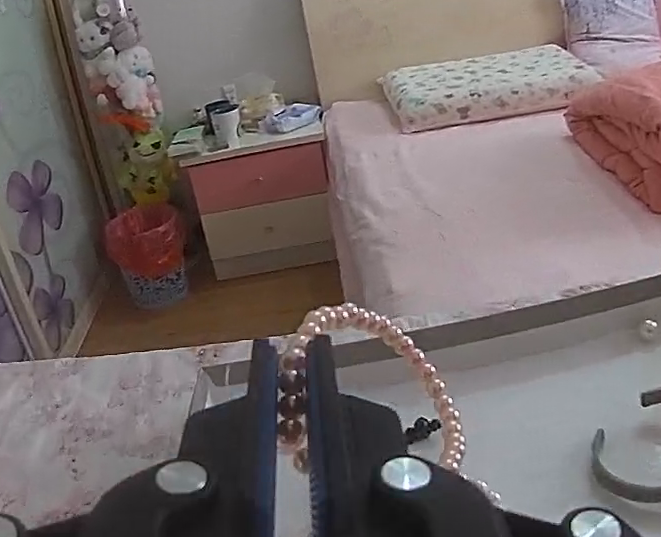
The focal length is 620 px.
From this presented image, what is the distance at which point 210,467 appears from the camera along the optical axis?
8.4 centimetres

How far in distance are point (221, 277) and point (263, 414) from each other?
2003 mm

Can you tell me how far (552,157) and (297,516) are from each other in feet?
4.361

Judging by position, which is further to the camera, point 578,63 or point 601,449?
point 578,63

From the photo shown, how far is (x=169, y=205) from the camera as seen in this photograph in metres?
2.060

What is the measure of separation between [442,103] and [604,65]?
2.072ft

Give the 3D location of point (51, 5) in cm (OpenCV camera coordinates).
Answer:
(-98.9, -92.1, 187.7)

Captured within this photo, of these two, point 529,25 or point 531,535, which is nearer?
point 531,535

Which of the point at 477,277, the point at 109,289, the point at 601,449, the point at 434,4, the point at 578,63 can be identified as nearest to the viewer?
the point at 601,449

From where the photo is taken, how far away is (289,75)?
6.976 feet

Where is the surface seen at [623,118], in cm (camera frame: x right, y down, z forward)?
(63.5, -30.7, 118.8)

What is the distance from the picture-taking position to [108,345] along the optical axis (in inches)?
71.50

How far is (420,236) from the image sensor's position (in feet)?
3.896

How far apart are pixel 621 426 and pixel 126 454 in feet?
0.883

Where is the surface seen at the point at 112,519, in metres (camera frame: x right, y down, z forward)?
(-0.027, 0.033, 0.071)

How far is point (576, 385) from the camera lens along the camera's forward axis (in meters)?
0.318

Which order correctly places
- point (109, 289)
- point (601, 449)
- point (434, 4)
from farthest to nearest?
point (109, 289), point (434, 4), point (601, 449)

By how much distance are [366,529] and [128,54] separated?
6.739ft

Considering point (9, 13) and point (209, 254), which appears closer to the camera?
point (9, 13)

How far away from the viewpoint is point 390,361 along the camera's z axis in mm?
343

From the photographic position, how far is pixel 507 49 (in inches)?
80.10

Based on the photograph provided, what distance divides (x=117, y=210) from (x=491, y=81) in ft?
4.753

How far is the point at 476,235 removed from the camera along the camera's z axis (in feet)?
3.773
